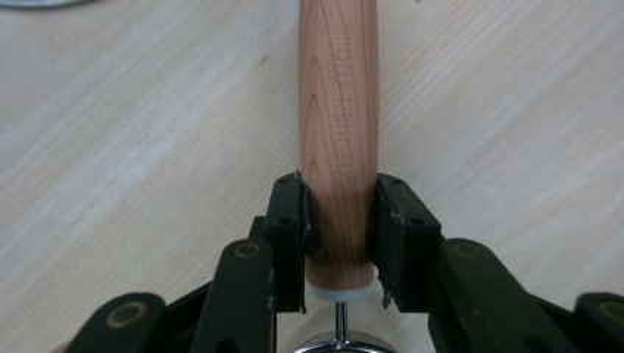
Range to the wooden handle at (339, 133) (inches)? Tell me briefly.
I'd estimate 3.5in.
Depth reading at the spot at (337, 296) (inches)? Tell me briefly.
It's roughly 3.8in from the lens.
What is the distance between the camera and the spot at (177, 311) (inches)? Tell me briefly.
The spot at (177, 311) sits about 2.6in away.
how far away is the spot at (355, 16) from the camera in this shot
I need it in inches. Tell me briefly.
Its depth is about 3.4in.
Compute the depth of the spot at (362, 302) in camera coordinates. I need it in inches. Tell me briefly.
Maybe 5.2in.
Could you estimate how far the spot at (484, 136) is from the camera (inches)? Tell me briefly.
It's about 5.1in away.
Distance of the spot at (209, 69) from camera < 3in? Return a boolean.
False
Straight-line distance, the wooden handle at (339, 133) to the spot at (209, 69) (inches)? Tell me briefly.
It comes to 2.5in.
